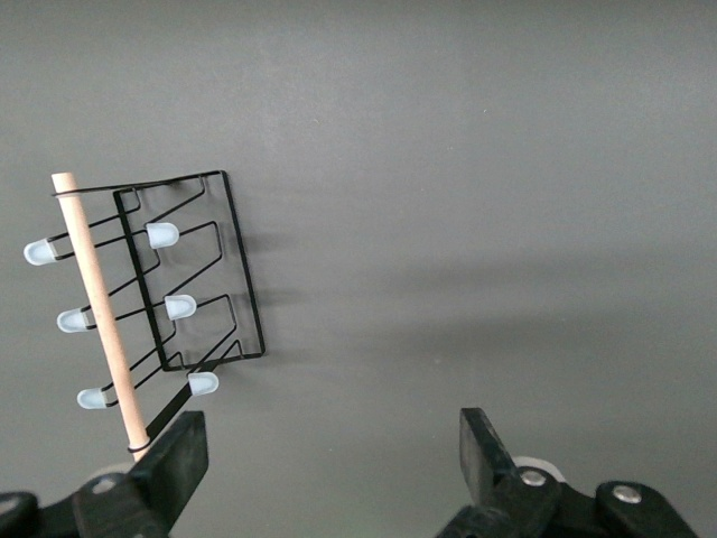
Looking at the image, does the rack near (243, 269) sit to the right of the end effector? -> No
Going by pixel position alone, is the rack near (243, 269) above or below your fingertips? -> Above
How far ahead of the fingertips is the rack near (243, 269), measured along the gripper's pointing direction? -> 35.0 cm
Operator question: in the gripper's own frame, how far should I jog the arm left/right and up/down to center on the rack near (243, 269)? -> Left by 12.9 cm, up by 3.7 cm
